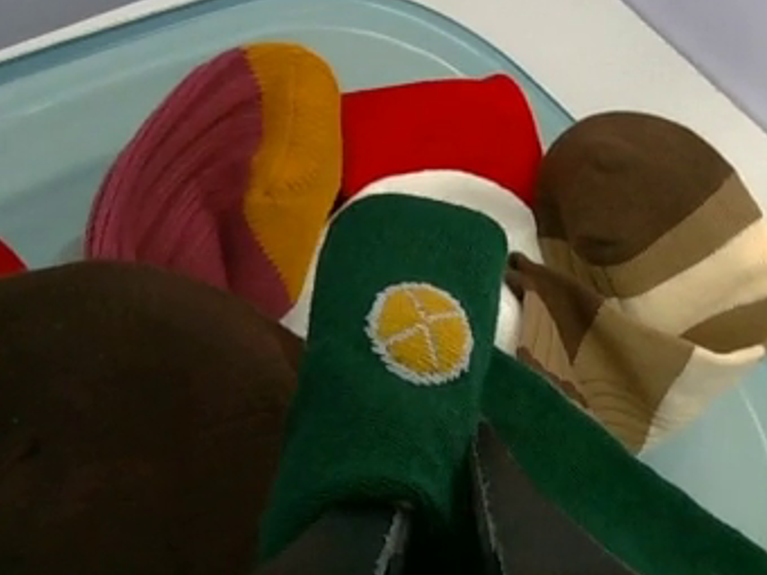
Input: which way does the brown-and-cream banded sock near x=657, y=296 need to move to get to the dark green sock near x=411, y=267? left or right?
Output: Left
Input: Thinking about the dark green sock near x=411, y=267, would the brown-and-cream banded sock near x=657, y=296 need to go farther away from the camera or closer to the camera to end up in the same spot?
Output: Closer
